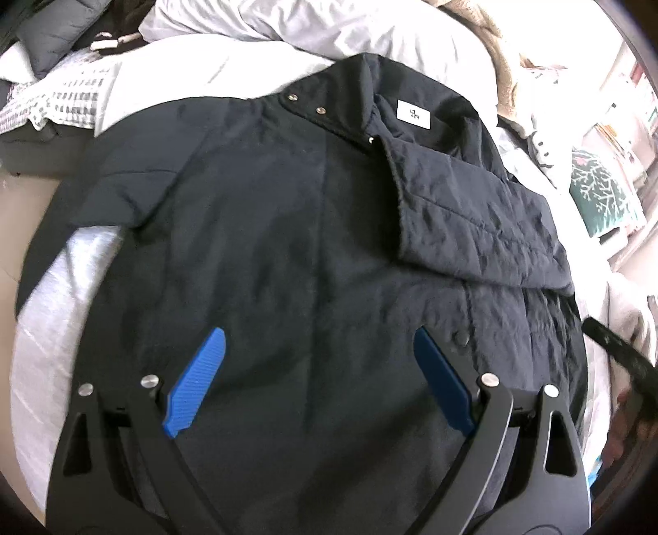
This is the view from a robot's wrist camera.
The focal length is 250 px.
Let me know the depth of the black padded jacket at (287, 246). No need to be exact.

The black padded jacket at (287, 246) sits about 20 cm away.

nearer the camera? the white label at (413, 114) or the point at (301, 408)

The point at (301, 408) is in front.

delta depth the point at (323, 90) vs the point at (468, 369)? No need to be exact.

Approximately 23 cm.

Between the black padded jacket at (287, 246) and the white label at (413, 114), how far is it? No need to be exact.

I'd say 31 cm.

